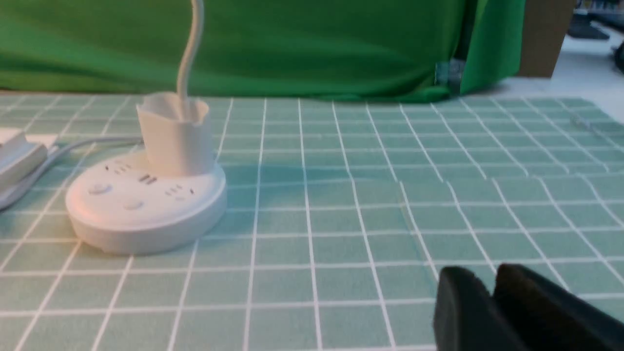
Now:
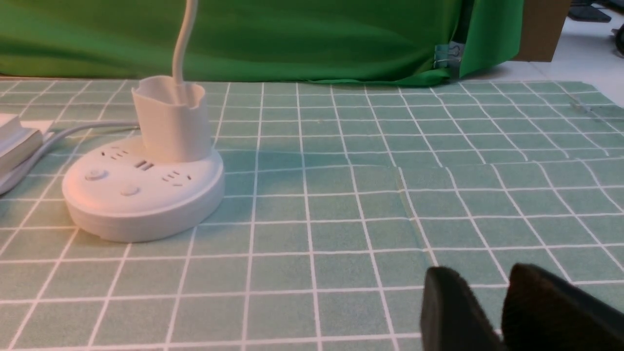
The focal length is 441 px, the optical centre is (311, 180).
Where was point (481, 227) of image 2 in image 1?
[482, 240]
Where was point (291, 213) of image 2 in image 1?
[292, 226]
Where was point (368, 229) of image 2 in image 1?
[369, 242]
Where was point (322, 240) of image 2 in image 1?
[324, 253]
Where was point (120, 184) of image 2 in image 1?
[124, 197]
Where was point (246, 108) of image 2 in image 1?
[248, 124]
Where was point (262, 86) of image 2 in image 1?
[265, 101]
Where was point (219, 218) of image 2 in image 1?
[221, 231]
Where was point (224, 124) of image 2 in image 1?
[227, 139]
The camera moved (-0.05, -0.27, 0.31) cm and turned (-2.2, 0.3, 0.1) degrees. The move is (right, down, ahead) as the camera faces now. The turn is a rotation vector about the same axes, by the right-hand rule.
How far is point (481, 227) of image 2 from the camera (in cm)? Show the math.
In image 1: (482, 240)
Lens distortion: small
Without the rotation = (482, 240) rotated by (2.2, -0.3, -0.1) degrees = (479, 222)
Disparity in y = 222 - 227 = -5 px, too small to triangulate
Depth by eye ≈ 37.4 cm
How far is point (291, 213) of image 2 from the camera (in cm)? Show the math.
In image 1: (292, 226)
Lens distortion: small
Without the rotation = (292, 226) rotated by (2.2, -0.3, -0.1) degrees = (290, 209)
Disparity in y = 209 - 213 = -4 px, too small to triangulate
Depth by eye ≈ 38.4 cm
